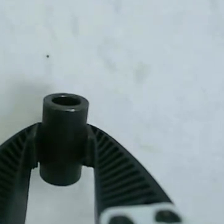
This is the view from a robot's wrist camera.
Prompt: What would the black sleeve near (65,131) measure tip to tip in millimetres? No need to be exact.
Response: 41 mm.

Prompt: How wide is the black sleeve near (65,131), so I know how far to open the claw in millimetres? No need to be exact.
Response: 22 mm.

